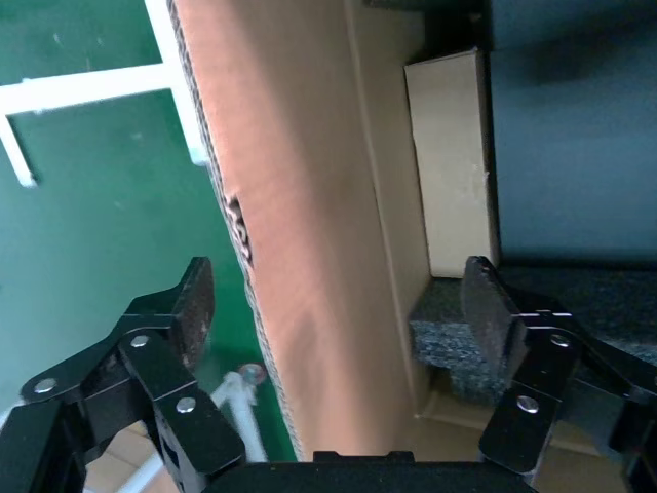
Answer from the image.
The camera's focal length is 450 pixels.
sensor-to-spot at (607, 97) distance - 28.9 centimetres.
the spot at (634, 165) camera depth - 30.1 centimetres.
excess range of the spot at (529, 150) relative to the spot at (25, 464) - 25.0 centimetres.
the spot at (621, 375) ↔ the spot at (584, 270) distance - 27.8 centimetres.
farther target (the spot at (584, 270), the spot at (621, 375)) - The spot at (584, 270).
